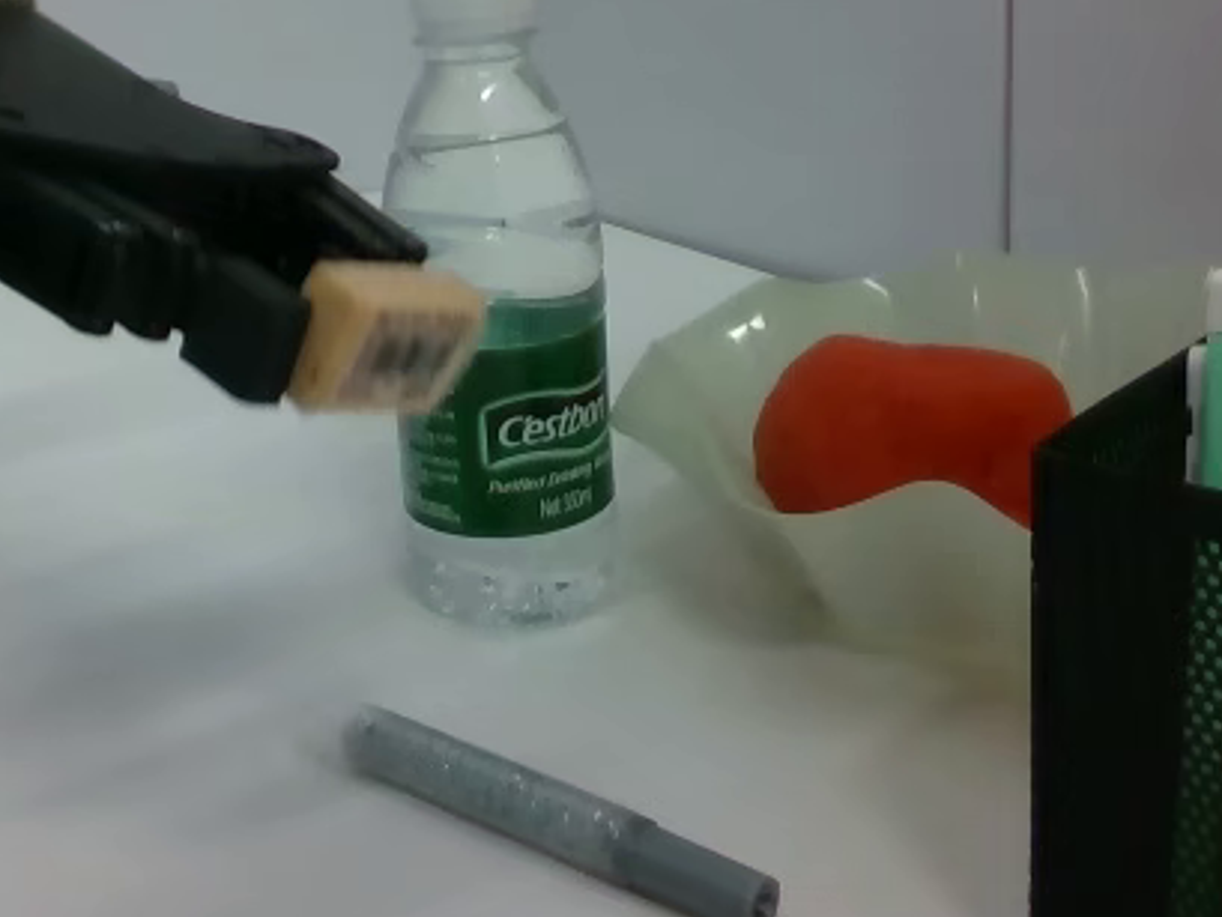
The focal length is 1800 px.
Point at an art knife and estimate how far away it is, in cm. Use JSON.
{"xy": [563, 825], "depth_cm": 38.3}
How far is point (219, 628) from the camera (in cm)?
50.8
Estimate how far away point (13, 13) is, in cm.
38.4
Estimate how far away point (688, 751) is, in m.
0.426
